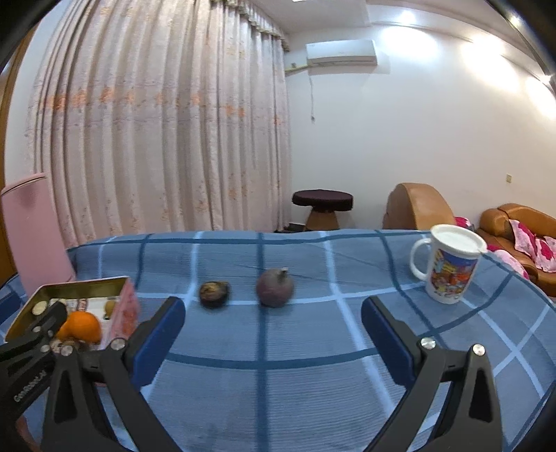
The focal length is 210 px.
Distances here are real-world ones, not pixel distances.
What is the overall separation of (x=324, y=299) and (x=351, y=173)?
2.290 meters

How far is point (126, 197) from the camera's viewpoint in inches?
36.47

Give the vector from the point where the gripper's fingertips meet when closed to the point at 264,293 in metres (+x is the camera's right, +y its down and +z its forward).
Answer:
(-0.009, 0.032, 0.126)

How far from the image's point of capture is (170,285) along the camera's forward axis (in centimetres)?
29.6

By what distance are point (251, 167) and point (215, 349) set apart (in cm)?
187.9

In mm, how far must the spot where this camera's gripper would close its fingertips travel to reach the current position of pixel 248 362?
104

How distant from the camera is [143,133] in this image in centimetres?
93.1

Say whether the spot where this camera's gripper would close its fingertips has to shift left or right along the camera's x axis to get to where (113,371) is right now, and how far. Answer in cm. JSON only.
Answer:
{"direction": "left", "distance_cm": 5.4}

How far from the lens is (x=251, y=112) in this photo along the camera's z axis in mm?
1730

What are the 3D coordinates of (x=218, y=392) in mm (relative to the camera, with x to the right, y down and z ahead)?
(-47, 135, 147)

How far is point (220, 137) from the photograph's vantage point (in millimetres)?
1428

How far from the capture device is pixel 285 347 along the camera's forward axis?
0.202 meters

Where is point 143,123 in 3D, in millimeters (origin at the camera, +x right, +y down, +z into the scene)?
(-720, -643, 913)

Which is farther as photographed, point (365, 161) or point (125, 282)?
point (365, 161)

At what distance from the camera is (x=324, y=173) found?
7.804ft

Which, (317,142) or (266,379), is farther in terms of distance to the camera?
(317,142)

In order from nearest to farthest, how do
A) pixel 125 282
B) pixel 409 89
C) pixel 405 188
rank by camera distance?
pixel 125 282 < pixel 405 188 < pixel 409 89

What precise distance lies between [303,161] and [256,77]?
3.779 feet

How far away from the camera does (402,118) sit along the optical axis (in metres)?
1.723

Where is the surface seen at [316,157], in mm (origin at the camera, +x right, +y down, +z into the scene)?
(535, -953, 2348)

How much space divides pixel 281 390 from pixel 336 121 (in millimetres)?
2535

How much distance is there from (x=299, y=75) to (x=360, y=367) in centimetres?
281.5

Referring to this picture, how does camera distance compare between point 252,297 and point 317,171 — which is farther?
point 317,171

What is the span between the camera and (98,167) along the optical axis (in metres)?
0.730

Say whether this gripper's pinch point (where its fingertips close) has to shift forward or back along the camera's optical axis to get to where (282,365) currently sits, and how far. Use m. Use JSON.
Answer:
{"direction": "forward", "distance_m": 0.050}

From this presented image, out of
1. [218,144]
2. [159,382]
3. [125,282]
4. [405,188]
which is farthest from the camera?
[218,144]

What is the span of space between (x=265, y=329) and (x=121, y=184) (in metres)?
1.088
